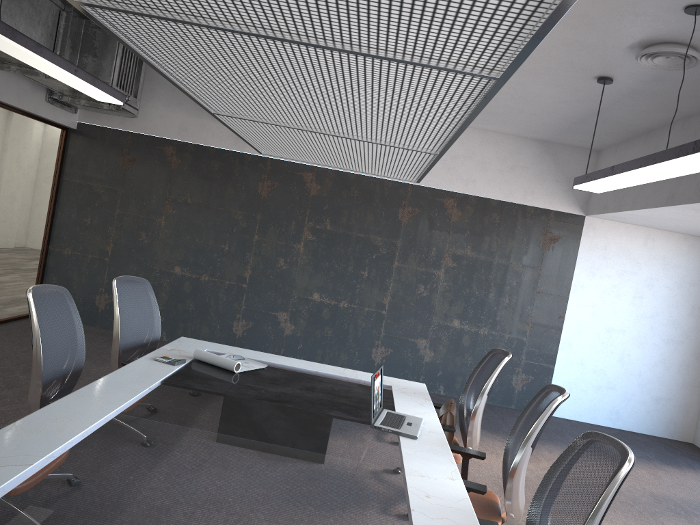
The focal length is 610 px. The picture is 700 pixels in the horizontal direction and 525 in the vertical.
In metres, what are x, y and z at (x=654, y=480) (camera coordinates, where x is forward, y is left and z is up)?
(5.76, -2.90, -2.08)

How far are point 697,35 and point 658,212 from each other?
257 centimetres

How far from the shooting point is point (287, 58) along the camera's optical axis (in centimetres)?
212

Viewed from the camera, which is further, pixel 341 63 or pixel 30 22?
pixel 30 22

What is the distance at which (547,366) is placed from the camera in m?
7.61

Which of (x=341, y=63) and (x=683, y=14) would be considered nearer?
(x=341, y=63)

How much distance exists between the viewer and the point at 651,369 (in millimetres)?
7571

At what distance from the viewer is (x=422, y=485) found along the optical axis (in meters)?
2.60

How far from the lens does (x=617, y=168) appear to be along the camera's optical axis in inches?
157

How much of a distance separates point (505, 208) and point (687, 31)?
393 cm

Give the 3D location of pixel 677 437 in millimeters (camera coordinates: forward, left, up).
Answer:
(7592, -4105, -2196)

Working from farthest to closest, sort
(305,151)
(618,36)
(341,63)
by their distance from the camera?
(305,151) → (618,36) → (341,63)

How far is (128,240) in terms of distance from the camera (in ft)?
25.3

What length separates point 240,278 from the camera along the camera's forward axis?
303 inches

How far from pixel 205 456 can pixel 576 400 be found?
20.5 ft

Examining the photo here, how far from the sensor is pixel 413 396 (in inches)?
164

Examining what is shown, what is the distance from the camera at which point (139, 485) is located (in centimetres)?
213

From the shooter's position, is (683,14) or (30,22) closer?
(683,14)

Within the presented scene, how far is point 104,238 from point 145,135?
1.41 metres

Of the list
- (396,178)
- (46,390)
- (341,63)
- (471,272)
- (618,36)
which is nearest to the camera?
(341,63)

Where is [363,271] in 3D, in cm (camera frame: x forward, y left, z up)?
(764, -17, -11)

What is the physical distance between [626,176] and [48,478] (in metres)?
3.58

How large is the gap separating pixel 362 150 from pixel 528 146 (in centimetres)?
421
